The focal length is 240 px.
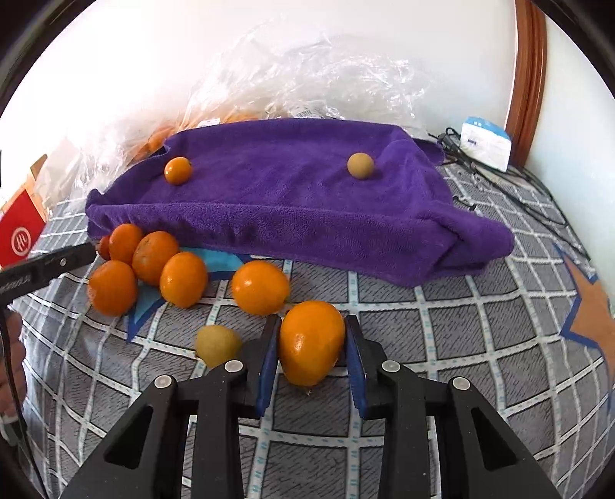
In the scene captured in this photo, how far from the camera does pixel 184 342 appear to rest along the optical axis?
12.1cm

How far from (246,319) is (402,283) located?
9.8cm

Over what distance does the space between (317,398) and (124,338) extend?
0.13m

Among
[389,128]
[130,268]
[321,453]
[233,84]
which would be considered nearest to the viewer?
[321,453]

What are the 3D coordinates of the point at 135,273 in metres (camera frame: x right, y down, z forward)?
(-0.125, 0.008, 0.135)

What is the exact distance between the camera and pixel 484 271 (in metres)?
0.14

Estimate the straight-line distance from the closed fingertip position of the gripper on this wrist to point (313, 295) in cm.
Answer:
2.1

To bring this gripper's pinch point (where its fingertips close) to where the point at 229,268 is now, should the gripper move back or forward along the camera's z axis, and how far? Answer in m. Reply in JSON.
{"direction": "forward", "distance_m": 0.029}

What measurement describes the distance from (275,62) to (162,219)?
35.1cm

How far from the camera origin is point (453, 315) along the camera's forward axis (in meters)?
0.12

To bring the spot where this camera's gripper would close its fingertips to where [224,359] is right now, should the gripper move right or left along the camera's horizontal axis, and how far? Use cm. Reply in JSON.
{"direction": "left", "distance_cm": 4.4}

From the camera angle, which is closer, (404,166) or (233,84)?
(404,166)

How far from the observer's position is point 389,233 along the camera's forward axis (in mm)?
129

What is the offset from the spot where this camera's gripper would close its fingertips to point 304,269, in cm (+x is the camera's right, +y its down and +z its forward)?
(-0.6, -3.2, 2.7)

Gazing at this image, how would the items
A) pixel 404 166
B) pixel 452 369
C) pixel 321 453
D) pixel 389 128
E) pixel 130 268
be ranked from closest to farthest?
pixel 321 453 → pixel 452 369 → pixel 130 268 → pixel 404 166 → pixel 389 128

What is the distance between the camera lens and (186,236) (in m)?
0.16

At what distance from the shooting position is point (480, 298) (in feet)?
0.42

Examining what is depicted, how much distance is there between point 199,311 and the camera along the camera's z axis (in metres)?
0.14

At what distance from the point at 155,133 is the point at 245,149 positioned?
0.779 feet

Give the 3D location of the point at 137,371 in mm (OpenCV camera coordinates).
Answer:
(-107, 67, 103)

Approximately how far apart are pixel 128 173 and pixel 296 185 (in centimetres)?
22.0

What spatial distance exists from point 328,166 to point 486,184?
0.21m

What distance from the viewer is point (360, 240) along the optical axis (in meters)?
0.14

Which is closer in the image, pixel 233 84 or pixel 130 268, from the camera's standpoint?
pixel 130 268

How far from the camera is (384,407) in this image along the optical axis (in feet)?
0.20

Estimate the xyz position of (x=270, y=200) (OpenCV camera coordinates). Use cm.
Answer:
(-3.6, -5.3, 19.8)

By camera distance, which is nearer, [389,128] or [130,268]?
[130,268]
